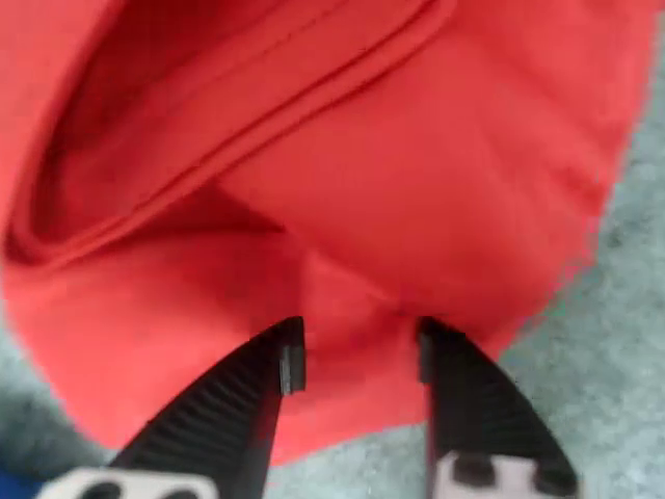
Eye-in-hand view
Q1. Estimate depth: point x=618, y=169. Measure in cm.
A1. 12.4

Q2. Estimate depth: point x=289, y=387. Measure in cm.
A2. 12.0

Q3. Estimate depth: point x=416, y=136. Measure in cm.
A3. 11.6

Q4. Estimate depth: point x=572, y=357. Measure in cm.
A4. 14.9

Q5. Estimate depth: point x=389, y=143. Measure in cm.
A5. 11.6

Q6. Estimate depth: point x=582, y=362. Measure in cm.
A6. 15.0

